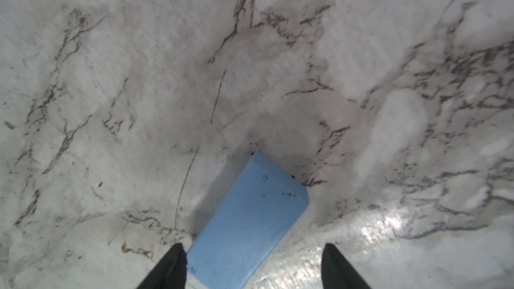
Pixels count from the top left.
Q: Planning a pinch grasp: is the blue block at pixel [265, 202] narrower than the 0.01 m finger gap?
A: No.
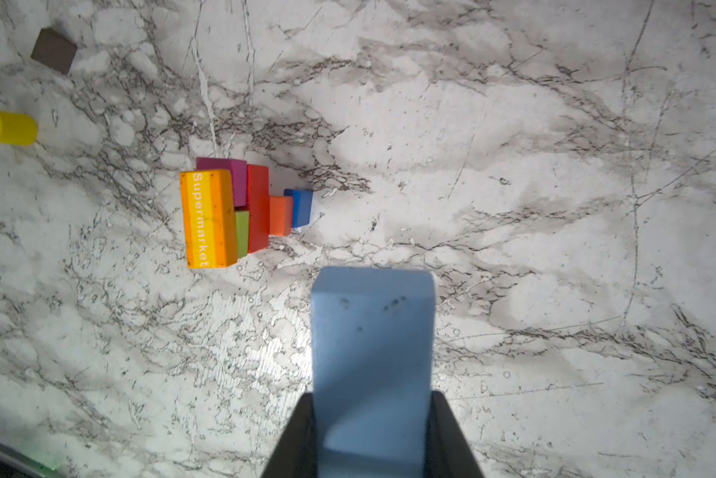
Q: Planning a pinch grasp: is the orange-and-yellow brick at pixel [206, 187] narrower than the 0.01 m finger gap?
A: No.
